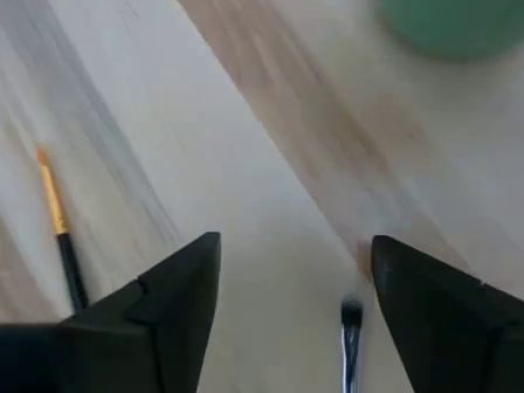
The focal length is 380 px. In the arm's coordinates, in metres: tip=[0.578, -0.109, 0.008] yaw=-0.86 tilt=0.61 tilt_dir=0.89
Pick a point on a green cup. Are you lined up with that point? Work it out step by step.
Green cup: pixel (463, 14)
Where the gripper would land, going straight down: (301, 252)
Gap right in the image ≈ 0.047 m
Gap up in the image ≈ 0.062 m
Image right, in the arm's axes = (cos(yaw), sin(yaw)) = (cos(-0.86), sin(-0.86)) = (0.652, -0.758)
Image up, in the arm's axes = (-sin(yaw), cos(yaw)) = (0.758, 0.652)
Move = gap right × image right + gap up × image up = 0.047 × (0.652, -0.758) + 0.062 × (0.758, 0.652) = (0.078, 0.005) m
New position = tip + move = (0.578, -0.109) + (0.078, 0.005) = (0.656, -0.104) m
Length of the move = √(0.078² + 0.005²) = 0.078 m
Lined up (within 0.02 m)? 0.078 ≥ 0.02, so no
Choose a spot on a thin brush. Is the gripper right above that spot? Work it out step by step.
Thin brush: pixel (351, 307)
Where the gripper would land, going straight down: (301, 252)
Gap right in the image ≈ 0.015 m
Gap up in the image ≈ -0.017 m
Image right, in the arm's axes = (cos(yaw), sin(yaw)) = (cos(-0.86), sin(-0.86)) = (0.652, -0.758)
Image up, in the arm's axes = (-sin(yaw), cos(yaw)) = (0.758, 0.652)
Move = gap right × image right + gap up × image up = 0.015 × (0.652, -0.758) + (-0.017) × (0.758, 0.652) = (-0.003, -0.022) m
New position = tip + move = (0.578, -0.109) + (-0.003, -0.022) = (0.575, -0.131) m
Length of the move = √((-0.003)² + (-0.022)²) = 0.022 m
Lined up (within 0.02 m)? 0.022 ≥ 0.02, so no
